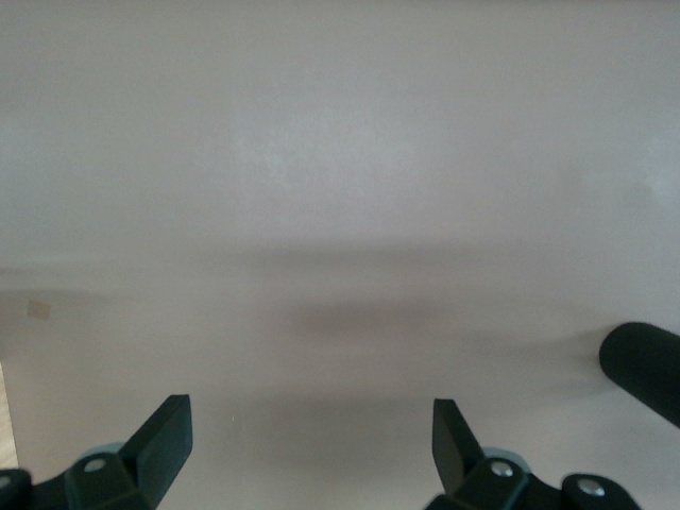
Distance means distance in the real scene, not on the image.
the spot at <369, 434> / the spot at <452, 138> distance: 41.8 cm
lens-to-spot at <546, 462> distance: 59.0 cm
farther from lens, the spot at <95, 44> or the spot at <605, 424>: The spot at <605, 424>
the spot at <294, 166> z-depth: 52.5 cm
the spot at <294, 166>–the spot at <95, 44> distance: 28.5 cm
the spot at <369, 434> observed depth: 58.1 cm
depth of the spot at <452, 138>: 52.2 cm
